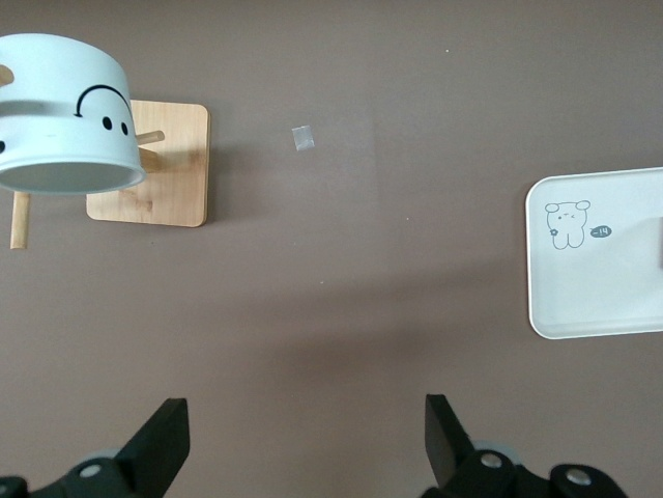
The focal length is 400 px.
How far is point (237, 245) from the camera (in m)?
0.546
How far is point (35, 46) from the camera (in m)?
0.251
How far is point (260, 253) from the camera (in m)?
0.547
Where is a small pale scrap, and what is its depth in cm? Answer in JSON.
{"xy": [303, 134], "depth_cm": 52.9}
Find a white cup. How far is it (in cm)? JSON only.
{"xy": [67, 134], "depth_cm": 25.2}
